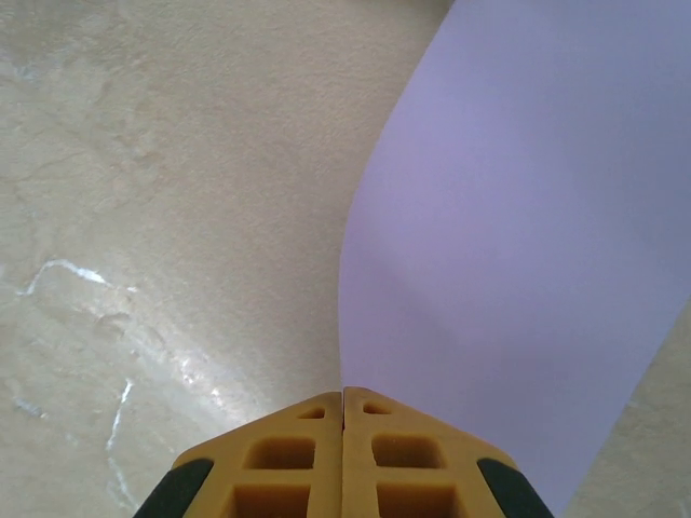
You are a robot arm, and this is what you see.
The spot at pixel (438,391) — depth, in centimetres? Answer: 12.6 cm
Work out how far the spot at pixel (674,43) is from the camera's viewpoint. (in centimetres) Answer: 12.5 cm
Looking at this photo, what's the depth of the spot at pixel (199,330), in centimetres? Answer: 13.3 cm
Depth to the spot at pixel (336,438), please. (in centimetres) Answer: 7.0 cm
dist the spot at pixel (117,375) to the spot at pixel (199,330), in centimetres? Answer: 3.0 cm
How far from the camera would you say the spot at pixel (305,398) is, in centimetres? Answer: 13.1 cm
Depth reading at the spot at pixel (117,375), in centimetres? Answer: 13.4 cm
